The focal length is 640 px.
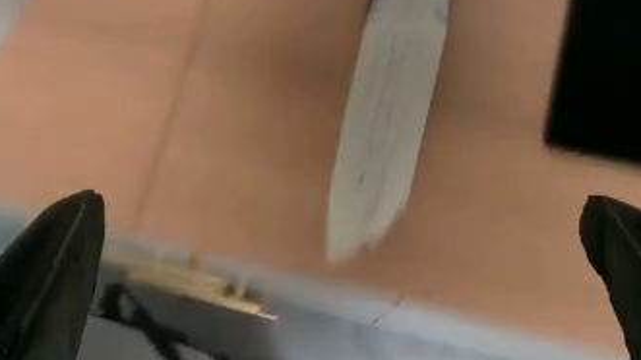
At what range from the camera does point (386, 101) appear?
1.010 feet

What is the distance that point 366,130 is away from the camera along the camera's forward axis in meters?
0.30

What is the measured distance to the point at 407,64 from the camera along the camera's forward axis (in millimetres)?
313

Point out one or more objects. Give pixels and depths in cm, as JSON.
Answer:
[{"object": "knife", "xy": [390, 80], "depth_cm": 31.1}]

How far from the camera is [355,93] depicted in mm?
310

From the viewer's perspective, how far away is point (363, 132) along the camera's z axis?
304mm

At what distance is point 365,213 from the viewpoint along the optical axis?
0.30m

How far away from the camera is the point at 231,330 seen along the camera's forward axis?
3.316ft
